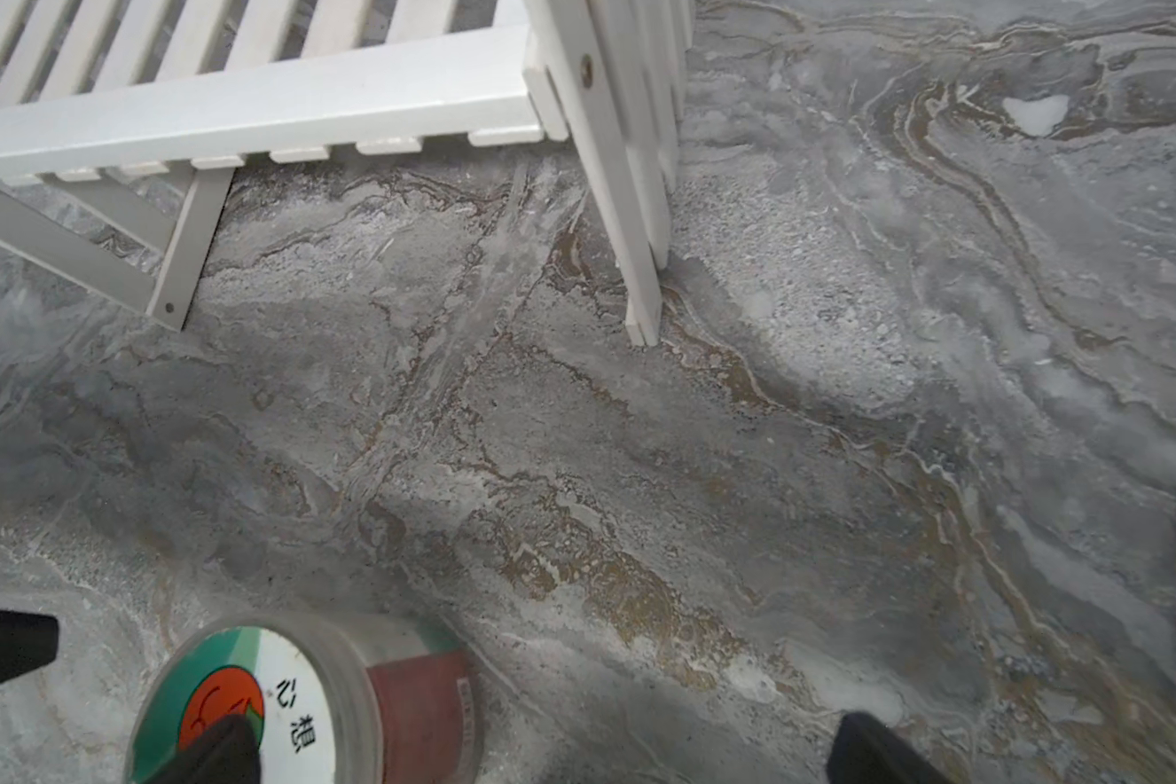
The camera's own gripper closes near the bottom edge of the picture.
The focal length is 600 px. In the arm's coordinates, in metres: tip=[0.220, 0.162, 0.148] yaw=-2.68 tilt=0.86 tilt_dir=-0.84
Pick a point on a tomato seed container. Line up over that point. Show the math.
Tomato seed container: at (350, 691)
Where the gripper would land: (669, 694)
Gap right in the picture ≈ -0.083 m
Gap up in the picture ≈ 0.003 m
Picture right, in the arm's axes = (cos(yaw), sin(yaw)) = (cos(-2.68), sin(-2.68)) = (-0.895, -0.445)
Picture up, in the arm's axes = (-sin(yaw), cos(yaw)) = (0.445, -0.895)
Move = gap right × picture right + gap up × picture up = -0.083 × (-0.895, -0.445) + 0.003 × (0.445, -0.895) = (0.076, 0.034) m
Target = tip + move = (0.220, 0.162) + (0.076, 0.034) = (0.296, 0.196) m
Length of the move = √(0.076² + 0.034²) = 0.083 m
Lined up to begin with (within 0.02 m)? 0.083 ≥ 0.02, so no
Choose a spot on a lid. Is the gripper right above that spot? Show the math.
Lid: at (238, 672)
Where the gripper would land: (669, 694)
Gap right in the picture ≈ -0.120 m
Gap up in the picture ≈ 0.007 m
Picture right, in the arm's axes = (cos(yaw), sin(yaw)) = (cos(-2.68), sin(-2.68)) = (-0.895, -0.445)
Picture up, in the arm's axes = (-sin(yaw), cos(yaw)) = (0.445, -0.895)
Move = gap right × picture right + gap up × picture up = -0.120 × (-0.895, -0.445) + 0.007 × (0.445, -0.895) = (0.111, 0.047) m
Target = tip + move = (0.220, 0.162) + (0.111, 0.047) = (0.331, 0.209) m
Length of the move = √(0.111² + 0.047²) = 0.121 m
Lined up (within 0.02 m)? 0.121 ≥ 0.02, so no
